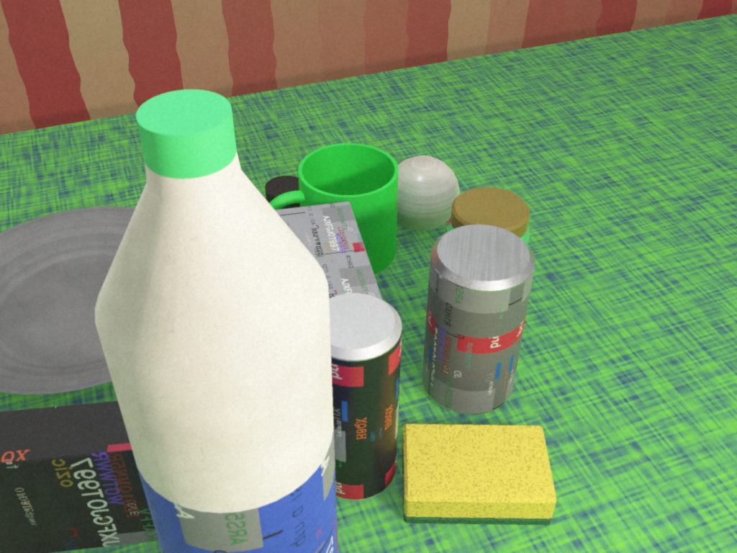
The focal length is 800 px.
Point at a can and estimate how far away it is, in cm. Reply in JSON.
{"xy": [475, 317], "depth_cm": 49.9}
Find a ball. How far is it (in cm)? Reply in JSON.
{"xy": [425, 193], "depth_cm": 68.2}
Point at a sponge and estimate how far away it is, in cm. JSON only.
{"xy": [476, 474], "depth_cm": 49.3}
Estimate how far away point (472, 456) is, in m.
0.504
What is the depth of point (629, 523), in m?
0.498
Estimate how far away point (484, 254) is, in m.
0.505
